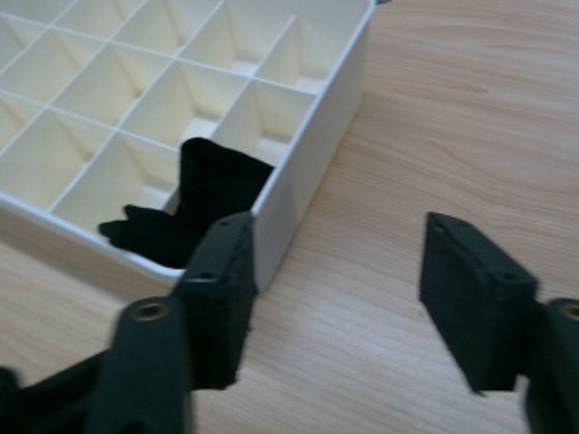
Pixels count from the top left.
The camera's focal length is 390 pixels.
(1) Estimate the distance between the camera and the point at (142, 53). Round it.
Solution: roughly 27 cm
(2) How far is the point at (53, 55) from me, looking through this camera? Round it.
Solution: roughly 30 cm
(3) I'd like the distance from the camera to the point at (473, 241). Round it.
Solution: roughly 8 cm
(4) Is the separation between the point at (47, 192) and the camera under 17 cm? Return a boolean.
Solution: false
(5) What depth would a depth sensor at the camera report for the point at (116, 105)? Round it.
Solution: roughly 30 cm
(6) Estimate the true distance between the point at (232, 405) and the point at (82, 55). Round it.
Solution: roughly 27 cm
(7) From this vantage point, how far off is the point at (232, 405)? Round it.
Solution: roughly 20 cm
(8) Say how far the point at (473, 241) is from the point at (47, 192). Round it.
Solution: roughly 28 cm
